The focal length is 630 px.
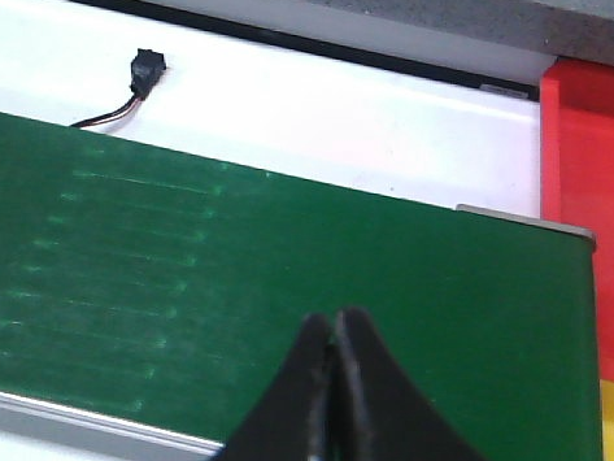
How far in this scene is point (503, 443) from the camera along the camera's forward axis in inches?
11.31

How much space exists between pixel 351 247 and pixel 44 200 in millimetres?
163

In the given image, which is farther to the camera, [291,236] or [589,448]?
[291,236]

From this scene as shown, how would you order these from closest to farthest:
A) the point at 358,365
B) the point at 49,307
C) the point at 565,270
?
the point at 358,365 < the point at 49,307 < the point at 565,270

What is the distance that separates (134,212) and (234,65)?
0.203 meters

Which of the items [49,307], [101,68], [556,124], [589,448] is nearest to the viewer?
[589,448]

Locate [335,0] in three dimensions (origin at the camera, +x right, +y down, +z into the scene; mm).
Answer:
(21, -168, 456)

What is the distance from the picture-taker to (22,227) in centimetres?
33.4

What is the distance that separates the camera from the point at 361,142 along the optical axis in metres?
0.463

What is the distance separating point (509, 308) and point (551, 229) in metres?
0.057

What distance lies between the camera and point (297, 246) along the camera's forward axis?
335 mm

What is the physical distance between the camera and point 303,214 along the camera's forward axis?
0.345m

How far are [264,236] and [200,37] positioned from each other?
0.250 m

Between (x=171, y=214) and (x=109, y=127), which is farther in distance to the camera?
(x=109, y=127)

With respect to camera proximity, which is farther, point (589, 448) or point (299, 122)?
point (299, 122)

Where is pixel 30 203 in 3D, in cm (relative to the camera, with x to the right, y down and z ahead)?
(-14.4, -1.5, 34.1)

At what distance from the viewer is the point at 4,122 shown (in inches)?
14.49

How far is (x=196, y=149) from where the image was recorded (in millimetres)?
451

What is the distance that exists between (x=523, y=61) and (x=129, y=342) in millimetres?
351

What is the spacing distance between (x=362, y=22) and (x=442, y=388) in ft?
0.973

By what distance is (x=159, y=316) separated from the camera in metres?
0.312

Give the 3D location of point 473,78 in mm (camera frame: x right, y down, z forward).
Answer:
(135, -123, 506)

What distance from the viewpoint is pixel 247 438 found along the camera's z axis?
0.077 m
